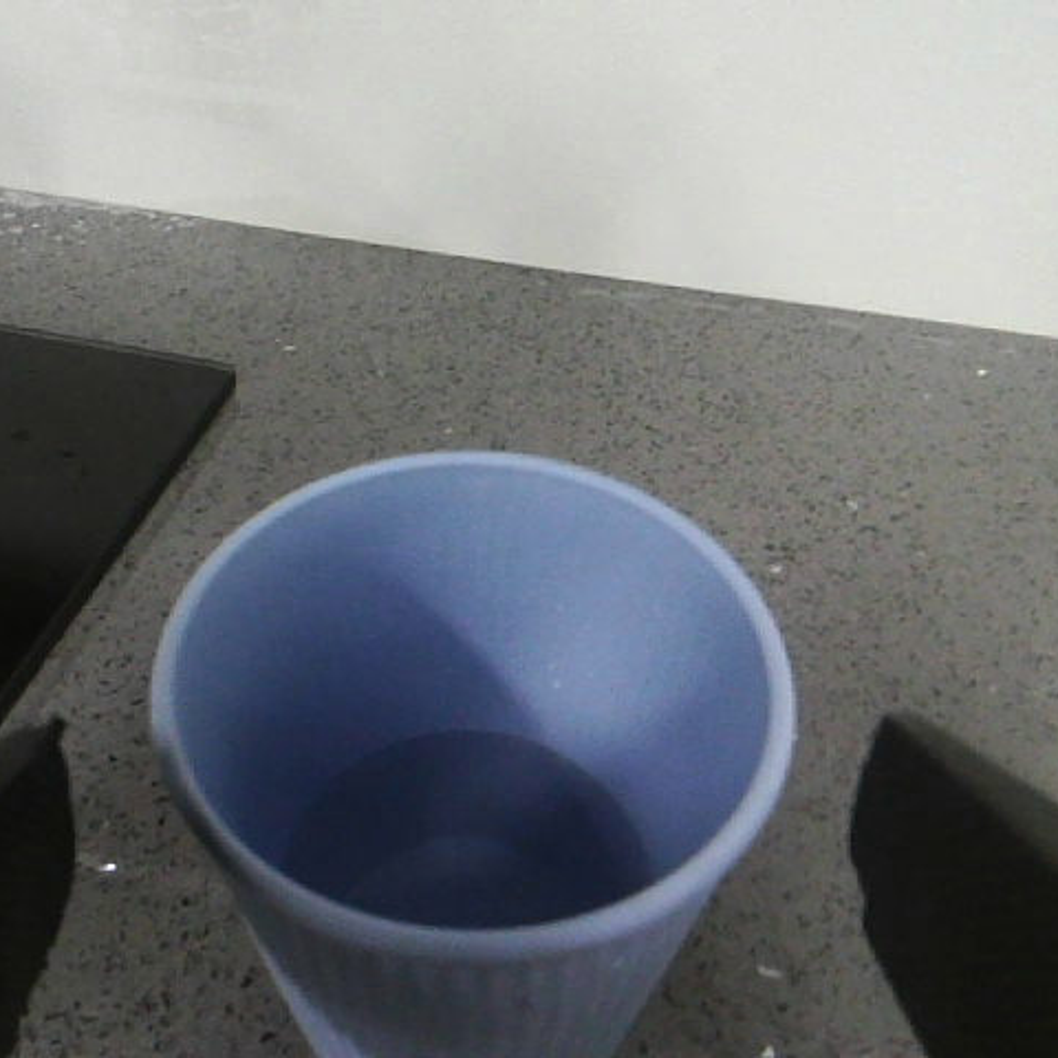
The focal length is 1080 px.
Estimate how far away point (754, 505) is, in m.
0.34
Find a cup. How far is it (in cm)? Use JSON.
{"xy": [472, 699], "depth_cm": 20.7}
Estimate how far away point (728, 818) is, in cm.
13.8
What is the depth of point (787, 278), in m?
0.41
